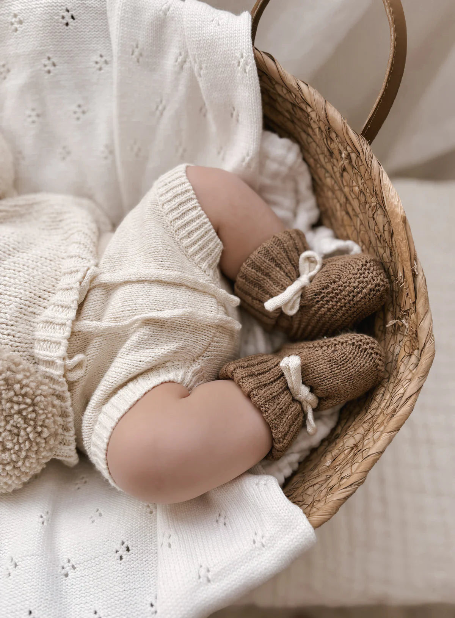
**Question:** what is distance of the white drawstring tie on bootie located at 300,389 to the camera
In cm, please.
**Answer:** 37.2 centimeters

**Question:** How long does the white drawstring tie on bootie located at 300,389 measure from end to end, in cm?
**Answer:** 5.2 centimeters

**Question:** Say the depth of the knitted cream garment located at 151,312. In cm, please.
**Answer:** 37.3 centimeters

